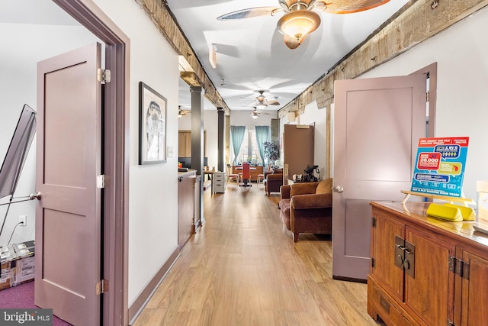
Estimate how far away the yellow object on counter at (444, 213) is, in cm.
131.0
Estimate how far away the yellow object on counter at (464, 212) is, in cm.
131.2
